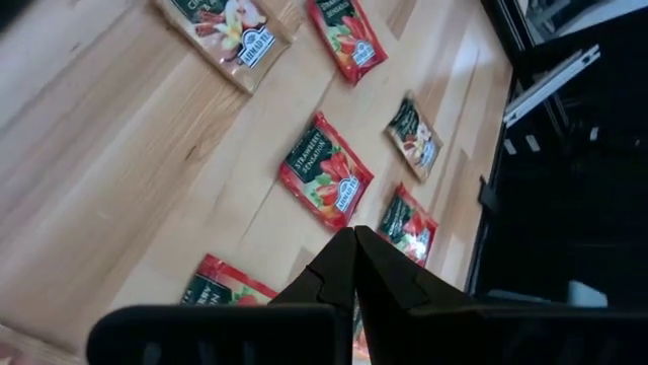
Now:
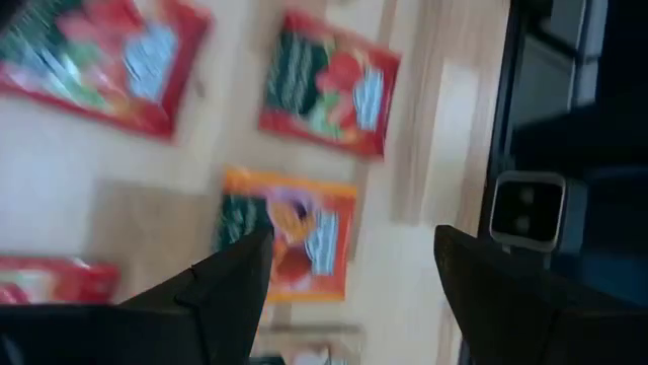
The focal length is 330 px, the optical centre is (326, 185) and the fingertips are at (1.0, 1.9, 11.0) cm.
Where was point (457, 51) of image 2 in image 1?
[457, 229]
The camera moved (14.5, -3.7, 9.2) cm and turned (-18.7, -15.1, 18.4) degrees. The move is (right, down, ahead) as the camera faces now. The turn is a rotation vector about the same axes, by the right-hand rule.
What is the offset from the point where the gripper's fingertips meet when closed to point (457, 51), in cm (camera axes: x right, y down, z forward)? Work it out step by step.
Match in image 1: (457, 229)
Lens distortion: small
Corrected for the turn = (457, 229) rotated by (18.7, 15.1, -18.4) degrees = (569, 51)
Disparity in x = 569 - 457 = 112 px
Pixels from centre = 569 - 326 = 243 px
Depth = (focal length · move right - pixels from centre · move ahead) / disparity = (330 · 14.5 - 243 · 9.2) / 112 = (4785 - 2235.6) / 112 = 2549.4 / 112 = 22.8 cm
Right of the camera = (x - centre x) · depth / focal length = (457 - 326) · 22.8 / 330 = 9.1 cm
Down from the camera = (y - centre y) · depth / focal length = (51 - 185) · 22.8 / 330 = -9.3 cm
Offset = (right, down, depth) - fingertips = (9.1, -9.3, 22.8) - (1.0, 1.9, 11.0) = (8.1, -11.2, 11.8) cm
Between the fingers? no
